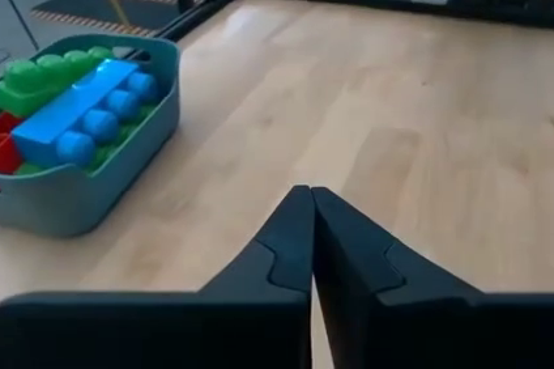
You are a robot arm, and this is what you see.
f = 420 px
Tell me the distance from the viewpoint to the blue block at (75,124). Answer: 13.5 in
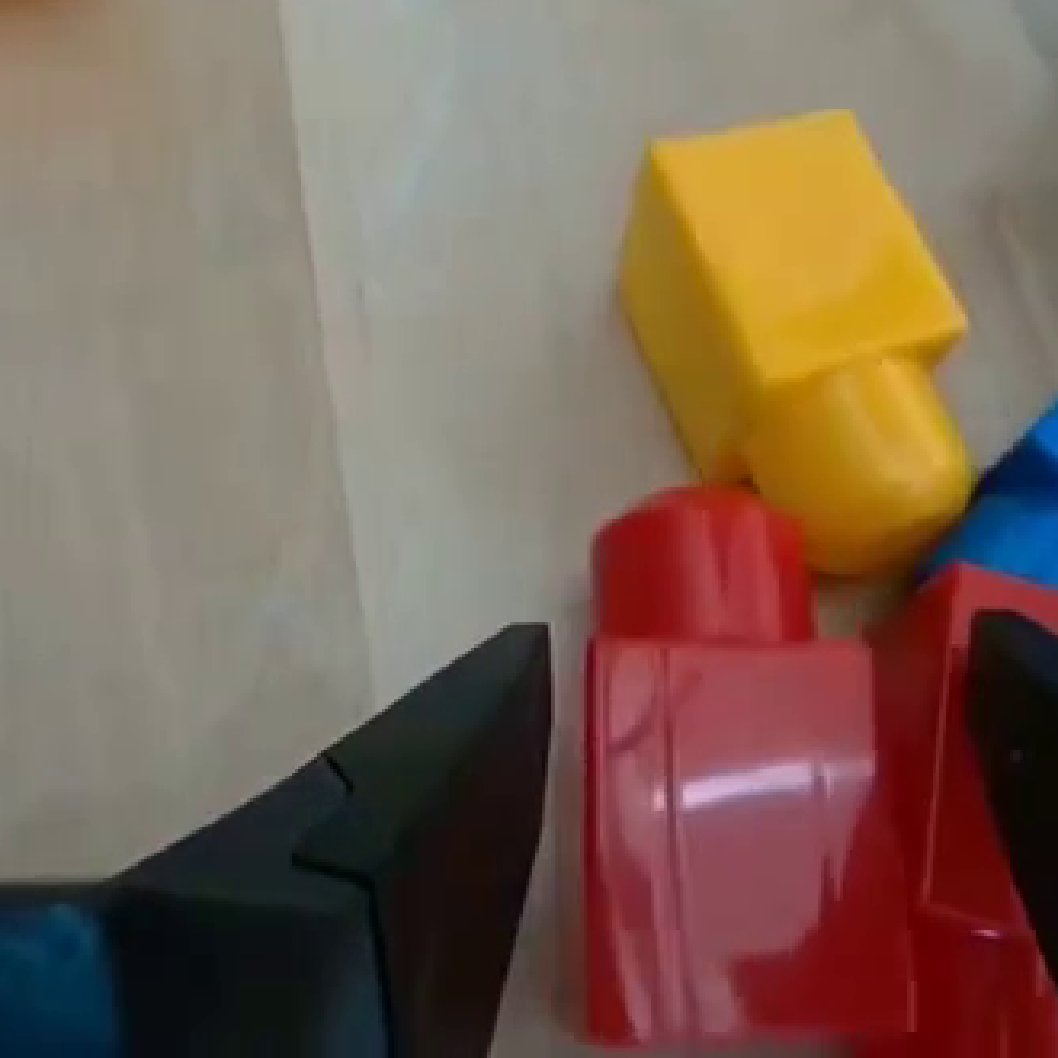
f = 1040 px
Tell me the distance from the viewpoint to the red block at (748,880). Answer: 3.9 in
